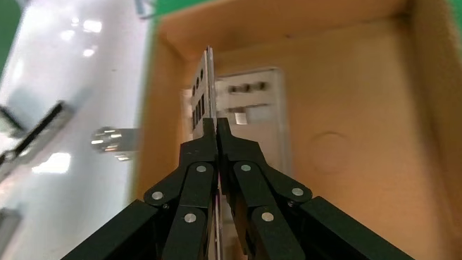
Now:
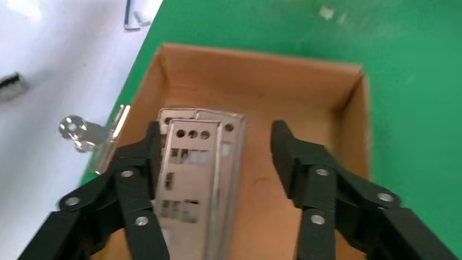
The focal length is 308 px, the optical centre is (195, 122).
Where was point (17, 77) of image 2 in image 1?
[60, 105]
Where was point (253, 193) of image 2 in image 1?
[313, 155]
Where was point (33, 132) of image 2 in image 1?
[89, 150]
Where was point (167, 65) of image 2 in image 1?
[172, 40]
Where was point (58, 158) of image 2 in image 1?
[116, 169]
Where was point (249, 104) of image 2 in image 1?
[281, 49]
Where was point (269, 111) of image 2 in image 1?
[305, 50]
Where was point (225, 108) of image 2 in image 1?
[252, 64]
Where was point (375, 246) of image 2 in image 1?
on the gripper
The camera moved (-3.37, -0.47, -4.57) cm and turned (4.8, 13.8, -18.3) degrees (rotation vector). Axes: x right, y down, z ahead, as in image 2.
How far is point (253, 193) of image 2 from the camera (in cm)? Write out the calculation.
In image 1: (313, 155)
Lens distortion: small
Corrected for the turn = (313, 155) rotated by (-4.8, -13.8, 18.3) degrees = (217, 201)
Disparity in x = 217 - 253 = -36 px
Pixels from centre = 217 - 195 = 22 px
Depth = (focal length * move right - pixels from centre * move ahead) / disparity = (308 * (-3.37) - 22 * (-4.57)) / (-36) = (-1037.96 - (-100.54)) / (-36) = -937.42 / (-36) = 26.0 cm
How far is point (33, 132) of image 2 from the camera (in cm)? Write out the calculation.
In image 1: (89, 150)
Lens distortion: small
Corrected for the turn = (89, 150) rotated by (-4.8, -13.8, 18.3) degrees = (-12, 129)
Disparity in x = -12 - 33 = -45 px
Pixels from centre = -12 - 195 = -207 px
Depth = (focal length * move right - pixels from centre * move ahead) / disparity = (308 * (-3.37) - (-207) * (-4.57)) / (-45) = (-1037.96 - 945.99) / (-45) = -1983.95 / (-45) = 44.1 cm
